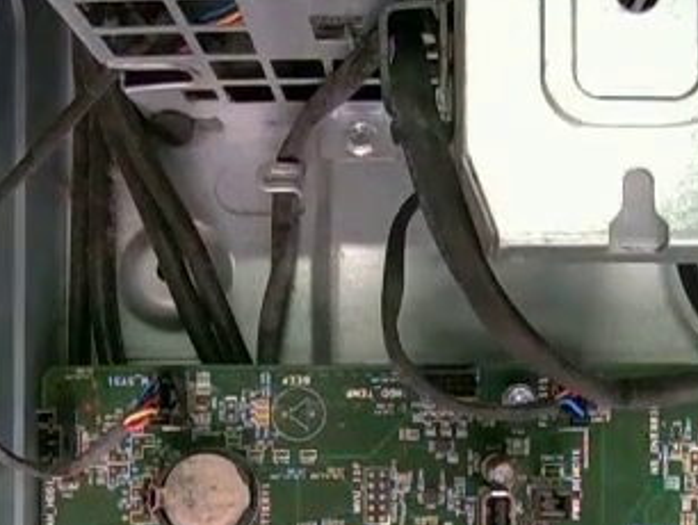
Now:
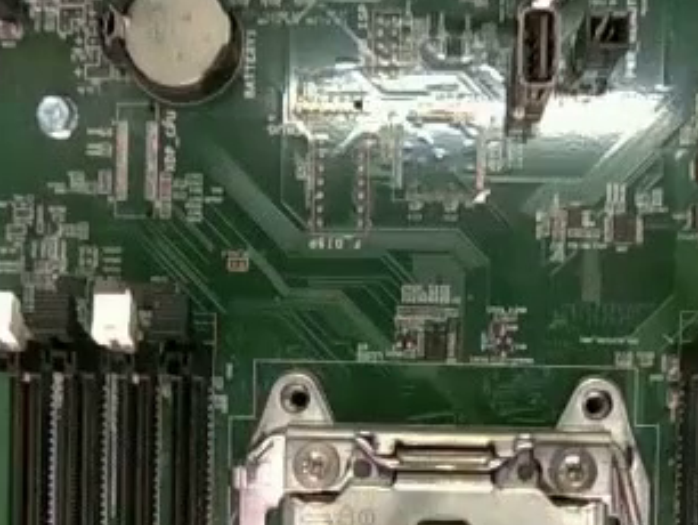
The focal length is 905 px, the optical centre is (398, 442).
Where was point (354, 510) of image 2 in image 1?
out of view
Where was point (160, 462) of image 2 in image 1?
out of view
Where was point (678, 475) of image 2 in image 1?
out of view
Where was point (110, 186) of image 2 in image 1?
out of view
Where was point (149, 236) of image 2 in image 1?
out of view
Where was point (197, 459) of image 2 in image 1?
out of view
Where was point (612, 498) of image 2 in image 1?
out of view
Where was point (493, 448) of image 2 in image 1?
out of view
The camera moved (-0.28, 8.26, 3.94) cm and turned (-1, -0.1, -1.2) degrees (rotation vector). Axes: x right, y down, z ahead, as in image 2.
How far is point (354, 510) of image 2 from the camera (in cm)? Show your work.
Same point in image 1: out of view, so can't triangulate
Estimated depth ≈ 16.3 cm
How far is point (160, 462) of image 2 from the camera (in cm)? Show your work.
Same point in image 1: out of view, so can't triangulate
Estimated depth ≈ 16.8 cm
